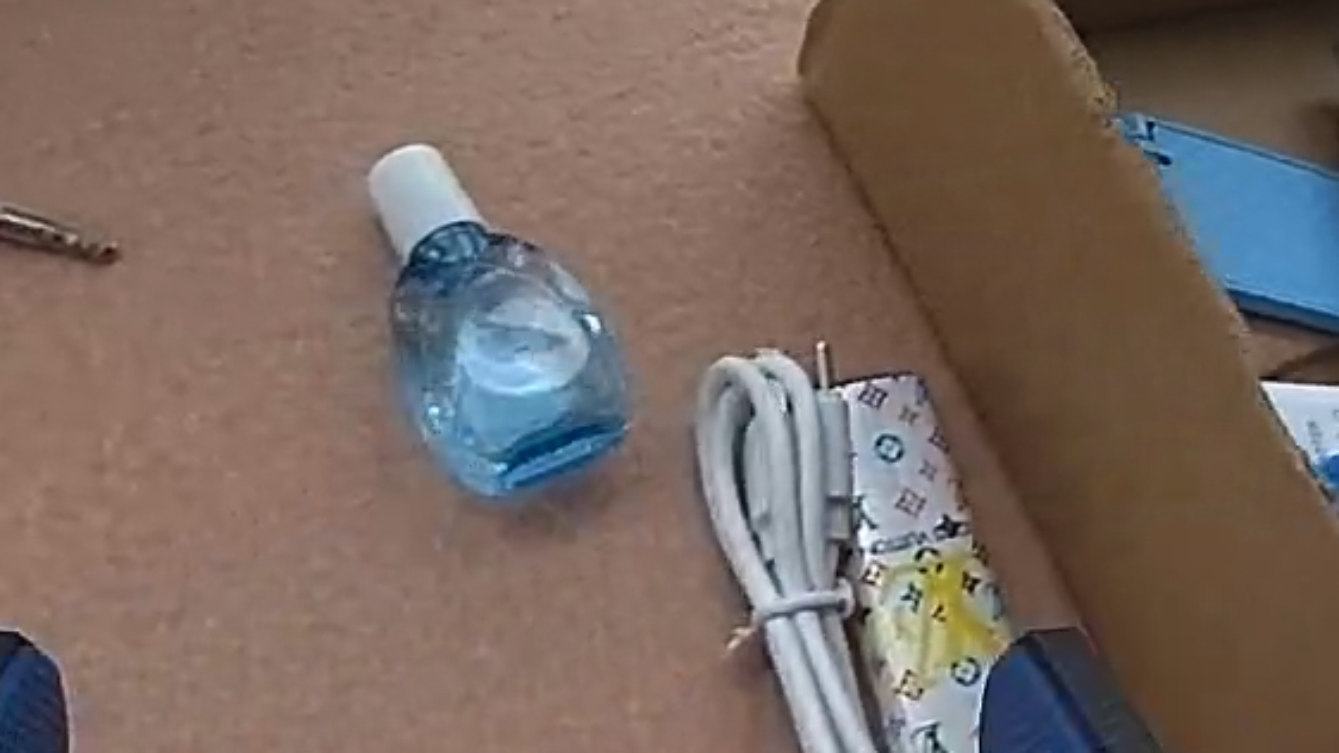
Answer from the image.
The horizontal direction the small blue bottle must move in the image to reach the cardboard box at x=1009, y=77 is right.
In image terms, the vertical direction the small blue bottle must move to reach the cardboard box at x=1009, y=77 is up.
